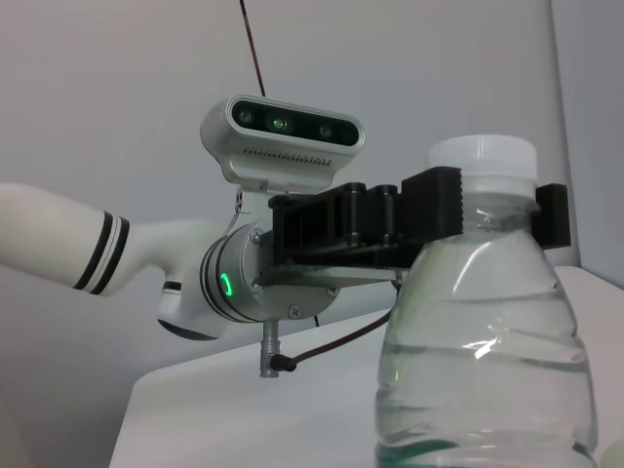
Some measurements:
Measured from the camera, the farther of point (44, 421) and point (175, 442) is point (44, 421).
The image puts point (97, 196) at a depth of 69 centimeters.
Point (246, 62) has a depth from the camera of 70 centimeters.
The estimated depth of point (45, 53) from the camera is 64 centimeters.
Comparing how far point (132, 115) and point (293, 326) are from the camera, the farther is point (293, 326).
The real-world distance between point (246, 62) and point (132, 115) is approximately 15 centimeters.
